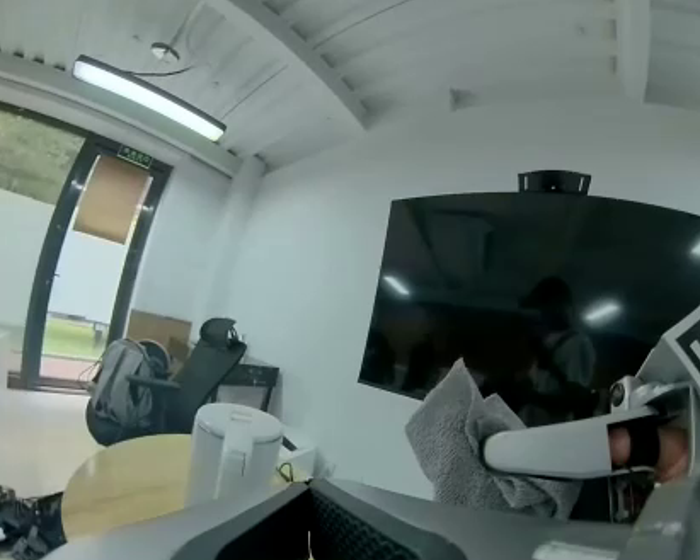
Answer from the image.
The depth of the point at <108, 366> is 2.6 feet.
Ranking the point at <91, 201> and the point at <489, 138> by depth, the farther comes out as the point at <91, 201>.
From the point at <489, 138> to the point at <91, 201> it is 10.4 feet.
